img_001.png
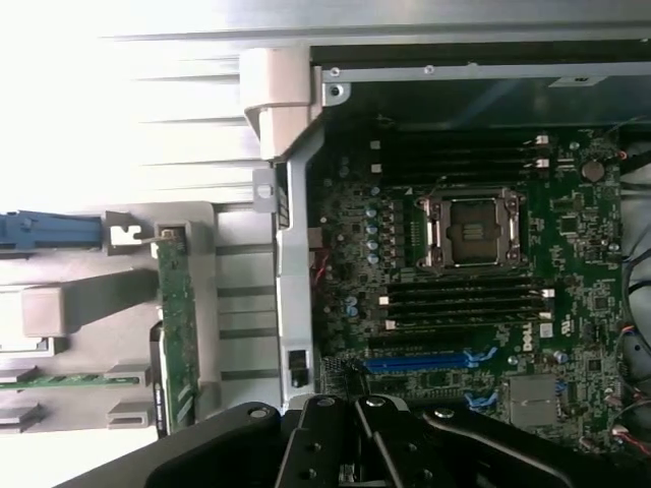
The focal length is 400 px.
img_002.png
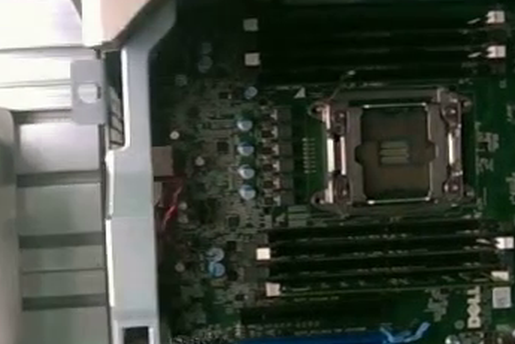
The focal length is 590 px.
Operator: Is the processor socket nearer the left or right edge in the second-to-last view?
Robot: right
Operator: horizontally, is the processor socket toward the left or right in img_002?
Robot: right
